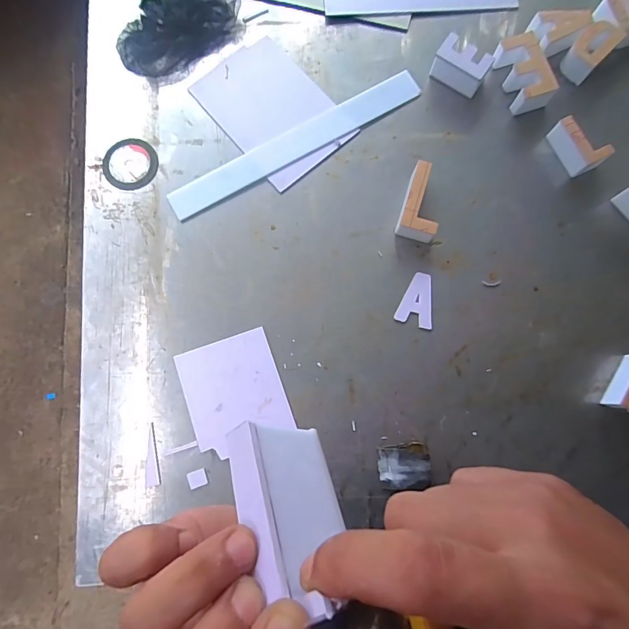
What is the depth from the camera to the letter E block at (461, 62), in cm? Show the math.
Opposite edges: (436, 51), (483, 78)
True size across the view: about 9.0 cm
Apparent size = sqrt((483 - 436)^2 + (78 - 51)^2) = 54 px
Focal length: about 400 px
Depth = focal length * true size / apparent size = 400 * 9.0 / 54 = 66.7 cm
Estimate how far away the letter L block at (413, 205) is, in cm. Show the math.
Opposite edges: (431, 164), (409, 239)
True size across the view: about 12.2 cm
Apparent size = sqrt((431 - 409)^2 + (239 - 164)^2) = 78 px
Depth = focal length * true size / apparent size = 400 * 12.2 / 78 = 62.6 cm
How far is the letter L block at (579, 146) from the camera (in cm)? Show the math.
Opposite edges: (563, 117), (595, 167)
True size across the view: about 9.5 cm
Apparent size = sqrt((595 - 563)^2 + (167 - 117)^2) = 59 px
Depth = focal length * true size / apparent size = 400 * 9.5 / 59 = 64.4 cm
